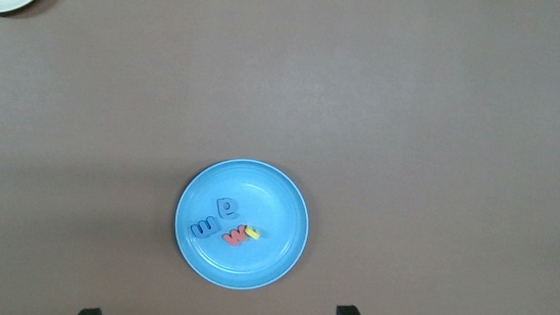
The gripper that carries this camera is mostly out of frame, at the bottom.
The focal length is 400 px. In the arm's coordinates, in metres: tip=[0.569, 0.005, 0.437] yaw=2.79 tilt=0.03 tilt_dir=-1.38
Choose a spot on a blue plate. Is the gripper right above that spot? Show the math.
Blue plate: pixel (241, 193)
Spot straight below the gripper: (242, 183)
Error right in the image ≈ -0.002 m
Error up in the image ≈ -0.016 m
Image right, in the arm's axes = (cos(yaw), sin(yaw)) = (cos(2.79), sin(2.79)) = (-0.939, 0.344)
Image up, in the arm's axes = (-sin(yaw), cos(yaw)) = (-0.344, -0.939)
Move = error right · image right + error up · image up = -0.002 · (-0.939, 0.344) + (-0.016) · (-0.344, -0.939) = (0.007, 0.014) m
Target = tip + move = (0.569, 0.005) + (0.007, 0.014) = (0.576, 0.019) m
Distance to move = √(0.007² + 0.014²) = 0.016 m
Lined up (within 0.02 m)? 0.016 < 0.02, so yes
